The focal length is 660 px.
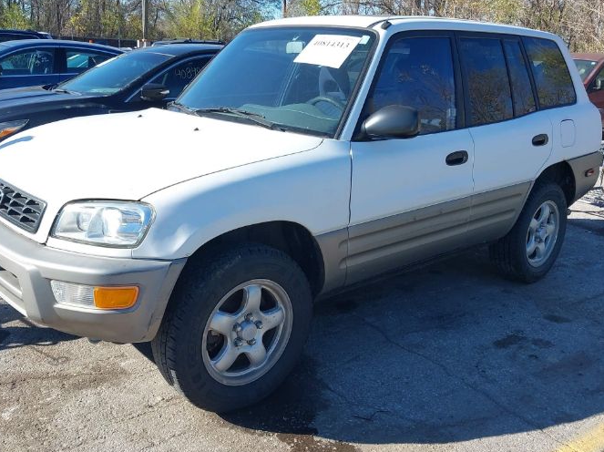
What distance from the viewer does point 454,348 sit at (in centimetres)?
417

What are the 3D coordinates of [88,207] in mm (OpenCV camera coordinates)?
(-943, -83, 2904)

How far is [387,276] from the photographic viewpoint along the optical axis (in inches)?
160

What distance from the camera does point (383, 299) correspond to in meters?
4.86

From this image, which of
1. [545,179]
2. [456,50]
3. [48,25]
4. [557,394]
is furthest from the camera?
[48,25]

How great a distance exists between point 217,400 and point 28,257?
1.11 meters

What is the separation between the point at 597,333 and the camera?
4539mm

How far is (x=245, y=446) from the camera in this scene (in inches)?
121

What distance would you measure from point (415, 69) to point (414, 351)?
5.70 feet

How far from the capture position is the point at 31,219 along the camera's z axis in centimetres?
308

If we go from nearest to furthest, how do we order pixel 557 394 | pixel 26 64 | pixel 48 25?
pixel 557 394
pixel 26 64
pixel 48 25

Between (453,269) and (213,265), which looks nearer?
(213,265)

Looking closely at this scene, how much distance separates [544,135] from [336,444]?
2977 millimetres

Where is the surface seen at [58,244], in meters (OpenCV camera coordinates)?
(-1.08, 0.08, 2.90)

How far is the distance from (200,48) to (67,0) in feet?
101

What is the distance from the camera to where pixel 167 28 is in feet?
134

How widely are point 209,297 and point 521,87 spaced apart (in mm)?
3094

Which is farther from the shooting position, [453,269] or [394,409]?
[453,269]

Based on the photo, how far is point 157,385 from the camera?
3.53 metres

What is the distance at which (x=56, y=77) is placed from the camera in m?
9.13

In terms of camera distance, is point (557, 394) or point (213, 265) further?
point (557, 394)

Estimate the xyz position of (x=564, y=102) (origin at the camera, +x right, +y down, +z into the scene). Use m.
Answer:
(2.08, -0.98, 5.31)

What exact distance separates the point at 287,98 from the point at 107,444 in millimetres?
2143
